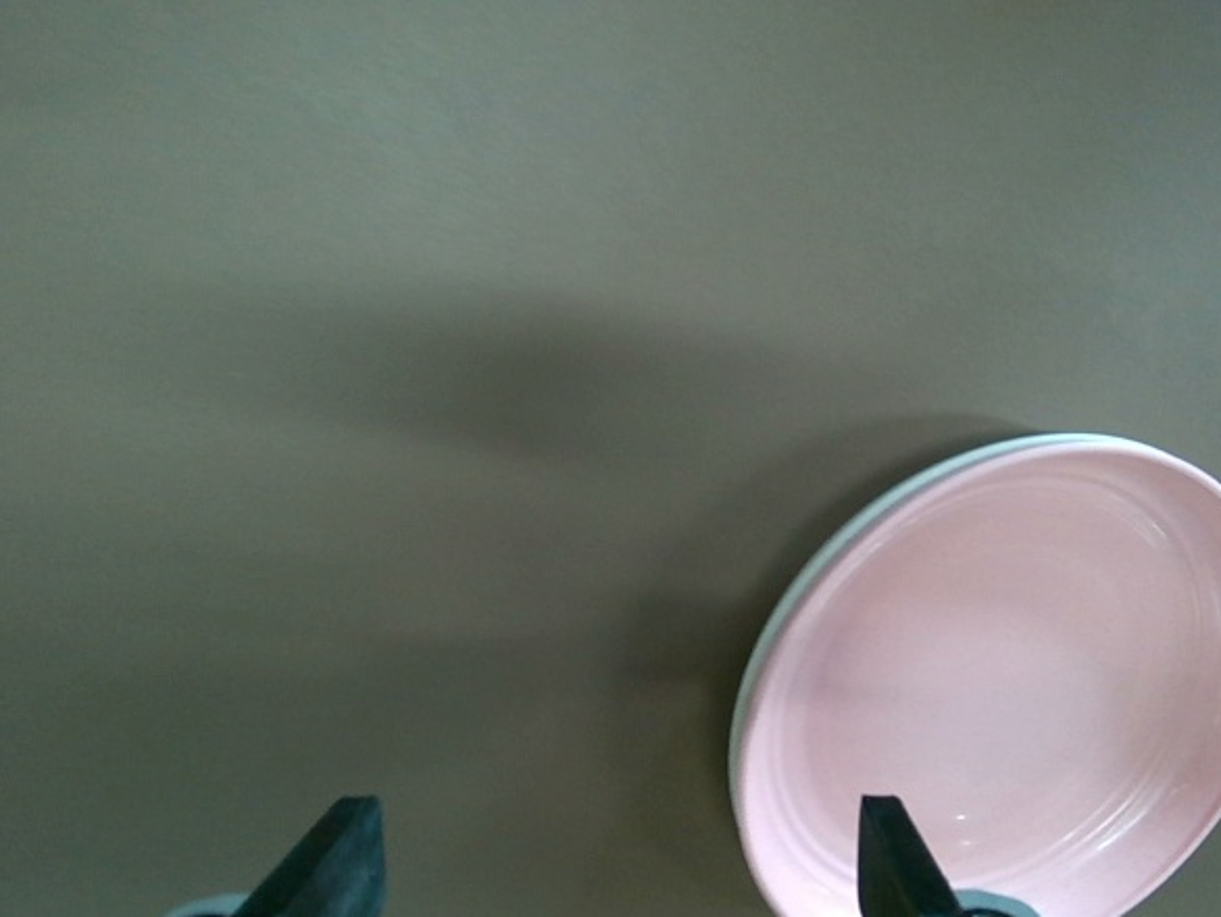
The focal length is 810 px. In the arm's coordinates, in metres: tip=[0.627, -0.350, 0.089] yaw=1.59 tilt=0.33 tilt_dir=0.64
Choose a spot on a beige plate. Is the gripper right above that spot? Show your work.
Beige plate: at (1011, 678)
Where the gripper would land: (579, 607)
Gap right in the picture: about 0.150 m
Gap up in the picture: about -0.043 m
Picture right, in the arm's axes = (cos(yaw), sin(yaw)) = (cos(1.59), sin(1.59)) = (-0.019, 1.000)
Picture up, in the arm's axes = (-sin(yaw), cos(yaw)) = (-1.000, -0.019)
Move = gap right * picture right + gap up * picture up = 0.150 * (-0.019, 1.000) + (-0.043) * (-1.000, -0.019) = (0.040, 0.151) m
Goal = tip + move = (0.627, -0.350) + (0.040, 0.151) = (0.667, -0.199) m
Length of the move = sqrt(0.040^2 + 0.151^2) = 0.156 m
Lined up (within 0.02 m)? 0.156 >= 0.02, so no
